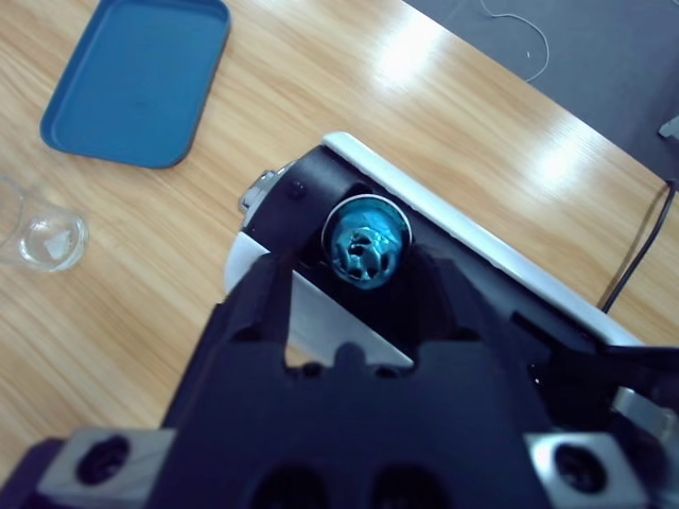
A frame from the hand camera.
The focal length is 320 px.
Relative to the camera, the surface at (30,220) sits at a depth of 32.6 centimetres.
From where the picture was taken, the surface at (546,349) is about 11.7 centimetres away.
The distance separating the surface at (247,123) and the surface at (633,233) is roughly 47.5 centimetres.
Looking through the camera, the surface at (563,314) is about 12.2 centimetres away.
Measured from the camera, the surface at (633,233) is 36.9 centimetres away.
